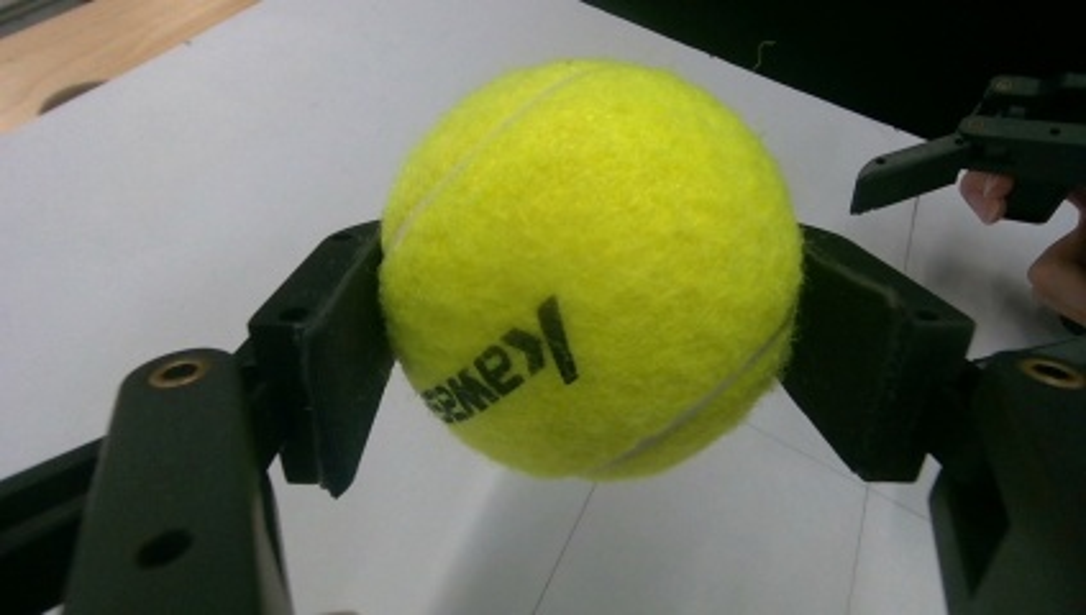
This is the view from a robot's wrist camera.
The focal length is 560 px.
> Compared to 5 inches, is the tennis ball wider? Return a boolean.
false
